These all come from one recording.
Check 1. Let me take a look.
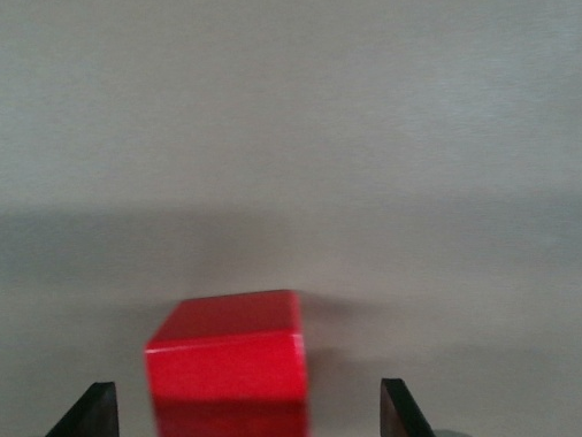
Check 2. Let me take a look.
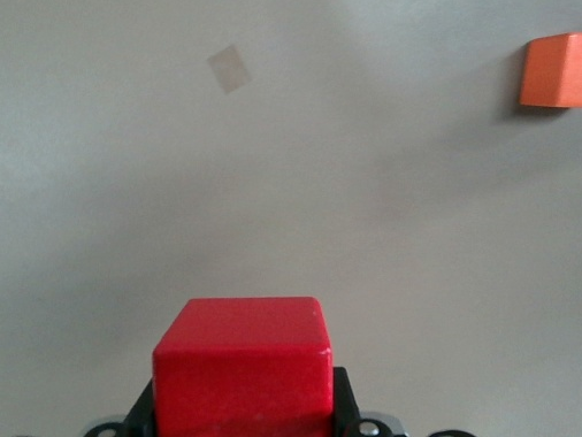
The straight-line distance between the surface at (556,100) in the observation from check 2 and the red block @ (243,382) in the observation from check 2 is 31.0 cm.
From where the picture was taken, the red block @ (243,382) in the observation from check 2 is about 12.1 cm away.
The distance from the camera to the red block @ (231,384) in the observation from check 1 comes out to 14.1 cm.
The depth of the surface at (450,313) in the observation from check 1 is 18.5 cm.
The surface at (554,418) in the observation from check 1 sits 19.1 cm from the camera.
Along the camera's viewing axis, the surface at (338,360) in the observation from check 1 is 18.7 cm out.
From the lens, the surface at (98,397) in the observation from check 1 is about 13.7 cm away.
